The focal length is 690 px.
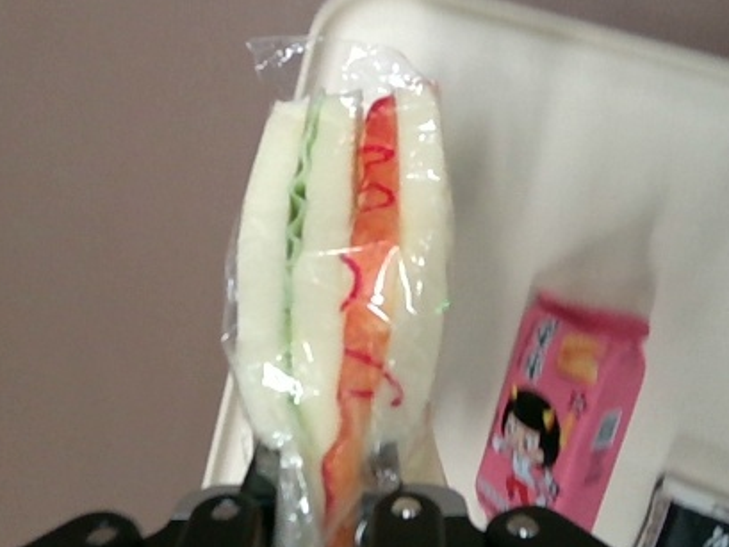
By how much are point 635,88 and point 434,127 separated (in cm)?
15.6

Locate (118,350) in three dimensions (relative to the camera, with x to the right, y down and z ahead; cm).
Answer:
(-12.6, 3.9, 35.8)

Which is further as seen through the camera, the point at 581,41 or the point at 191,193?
the point at 191,193

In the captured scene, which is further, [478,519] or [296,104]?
[478,519]

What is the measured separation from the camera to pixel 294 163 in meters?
0.159

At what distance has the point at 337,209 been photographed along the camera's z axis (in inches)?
6.10

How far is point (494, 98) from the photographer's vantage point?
0.292 meters

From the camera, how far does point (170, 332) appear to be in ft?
1.149

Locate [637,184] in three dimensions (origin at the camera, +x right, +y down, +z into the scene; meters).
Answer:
(0.117, -0.038, 0.290)

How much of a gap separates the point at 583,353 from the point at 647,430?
0.074 m

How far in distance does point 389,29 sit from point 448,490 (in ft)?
0.737

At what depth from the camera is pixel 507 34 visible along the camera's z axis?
0.933 ft

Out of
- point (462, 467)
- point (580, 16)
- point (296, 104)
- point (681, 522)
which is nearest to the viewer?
point (296, 104)

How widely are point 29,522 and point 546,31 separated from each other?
37.5cm

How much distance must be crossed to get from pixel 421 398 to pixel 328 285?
31 millimetres

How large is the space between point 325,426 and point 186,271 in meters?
0.219

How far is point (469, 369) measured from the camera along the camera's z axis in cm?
32.4

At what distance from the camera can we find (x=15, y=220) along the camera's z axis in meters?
0.351

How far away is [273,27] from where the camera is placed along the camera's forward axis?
0.994 feet

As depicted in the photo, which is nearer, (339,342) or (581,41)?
(339,342)

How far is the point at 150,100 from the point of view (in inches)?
12.69

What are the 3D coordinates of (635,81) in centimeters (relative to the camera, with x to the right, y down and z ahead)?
(11.4, -8.1, 28.0)

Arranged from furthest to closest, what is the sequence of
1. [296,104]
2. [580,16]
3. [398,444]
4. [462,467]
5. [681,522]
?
1. [462,467]
2. [681,522]
3. [580,16]
4. [296,104]
5. [398,444]
